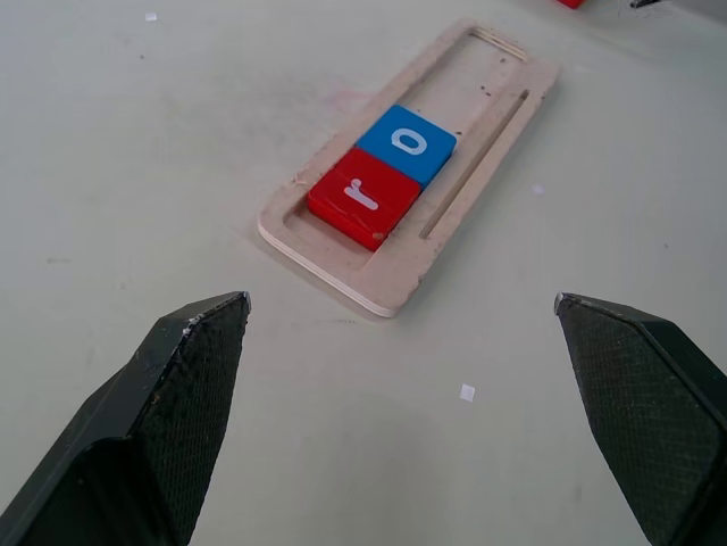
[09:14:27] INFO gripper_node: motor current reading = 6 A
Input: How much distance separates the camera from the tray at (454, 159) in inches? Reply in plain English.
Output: The distance between the lens and the tray at (454, 159) is 7.3 inches.
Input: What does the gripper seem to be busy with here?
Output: Placing letter tiles in a wooden tray
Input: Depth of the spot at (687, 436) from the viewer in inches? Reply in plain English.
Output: The estimated depth of the spot at (687, 436) from the camera is 2.4 inches.
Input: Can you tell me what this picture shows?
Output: A gripper's two dark jaws reach over a pale surface toward a wooden tray holding a red tile and a blue tile, each marked with a white letter.
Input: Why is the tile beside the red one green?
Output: It isn't green; the tile beside the red one is blue.
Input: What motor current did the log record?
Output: 6 A
